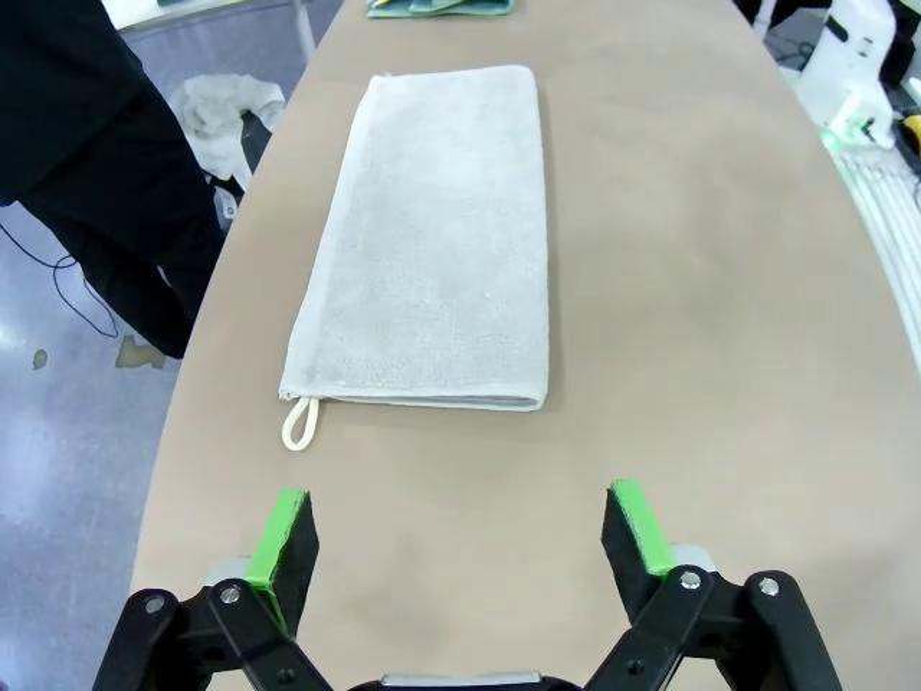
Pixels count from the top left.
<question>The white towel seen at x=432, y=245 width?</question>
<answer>17.8 cm.</answer>
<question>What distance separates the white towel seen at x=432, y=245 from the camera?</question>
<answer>39.3 cm.</answer>
